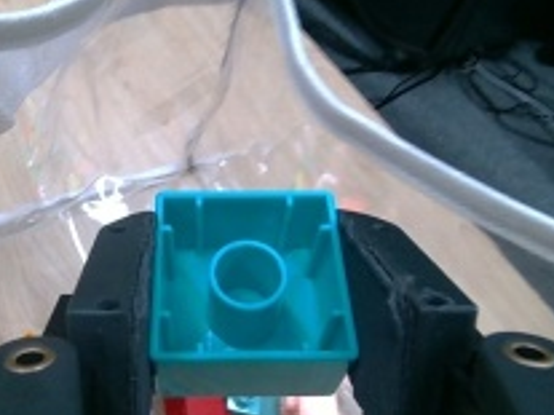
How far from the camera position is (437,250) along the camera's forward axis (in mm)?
430

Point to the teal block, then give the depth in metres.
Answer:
[250, 277], 0.097 metres

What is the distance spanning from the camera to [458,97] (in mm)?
1772

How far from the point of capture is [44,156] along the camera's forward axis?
36.1 cm

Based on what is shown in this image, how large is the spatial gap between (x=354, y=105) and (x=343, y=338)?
16.67 inches

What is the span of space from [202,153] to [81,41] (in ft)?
0.63

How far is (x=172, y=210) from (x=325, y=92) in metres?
0.08

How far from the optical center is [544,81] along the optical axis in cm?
198.2

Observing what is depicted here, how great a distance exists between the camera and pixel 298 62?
0.17 metres

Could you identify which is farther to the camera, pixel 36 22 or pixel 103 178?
pixel 103 178

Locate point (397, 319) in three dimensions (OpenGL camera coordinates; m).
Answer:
(0.015, -0.014, -0.077)

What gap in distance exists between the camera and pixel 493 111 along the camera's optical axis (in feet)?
5.85

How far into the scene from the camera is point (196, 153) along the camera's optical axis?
0.40 m

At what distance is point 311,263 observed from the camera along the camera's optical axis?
10.0cm

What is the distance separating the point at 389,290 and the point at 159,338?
3.3cm

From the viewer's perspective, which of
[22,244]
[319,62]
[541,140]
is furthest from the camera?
[541,140]

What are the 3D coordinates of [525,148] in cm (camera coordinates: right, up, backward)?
(68.0, 16.2, -172.2)

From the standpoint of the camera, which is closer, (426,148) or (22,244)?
(22,244)
